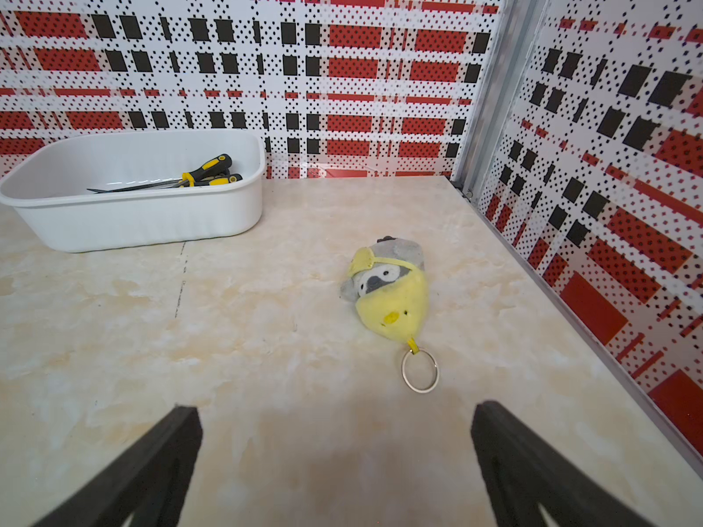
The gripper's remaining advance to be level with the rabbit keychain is 12.5 centimetres.
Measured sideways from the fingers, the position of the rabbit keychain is 4.0 centimetres to the right.
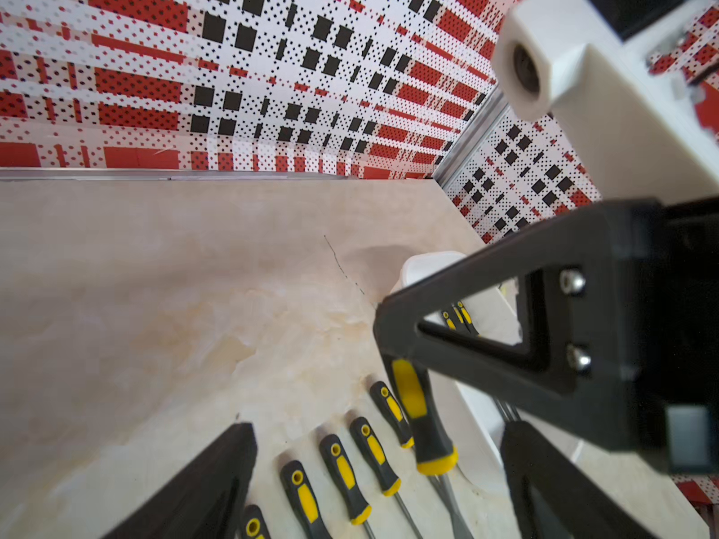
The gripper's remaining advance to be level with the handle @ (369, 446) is 10.3 centimetres.
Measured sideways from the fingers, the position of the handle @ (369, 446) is 0.8 centimetres to the left.
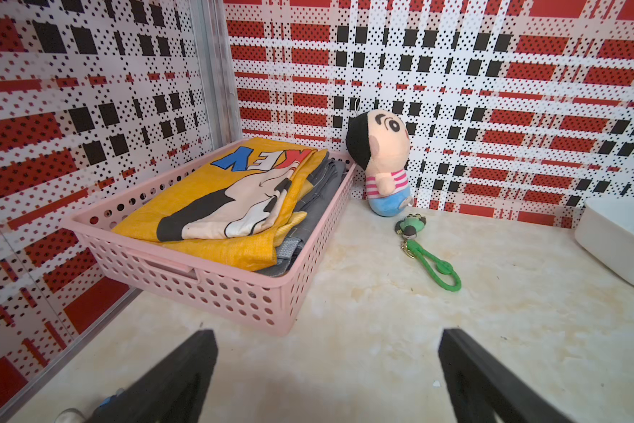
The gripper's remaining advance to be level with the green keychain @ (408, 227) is 27.0 centimetres.
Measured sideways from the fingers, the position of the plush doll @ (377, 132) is 7.7 centimetres to the right.
